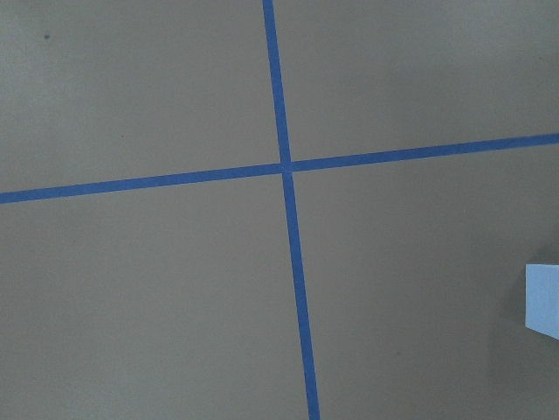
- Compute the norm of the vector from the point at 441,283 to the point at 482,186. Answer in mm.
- Around 102 mm
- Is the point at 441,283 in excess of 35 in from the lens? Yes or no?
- No
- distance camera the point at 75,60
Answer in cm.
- Around 39.4 cm
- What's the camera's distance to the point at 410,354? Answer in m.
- Around 0.380 m
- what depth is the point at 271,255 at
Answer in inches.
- Around 15.1 in
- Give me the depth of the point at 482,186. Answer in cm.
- Around 39.1 cm
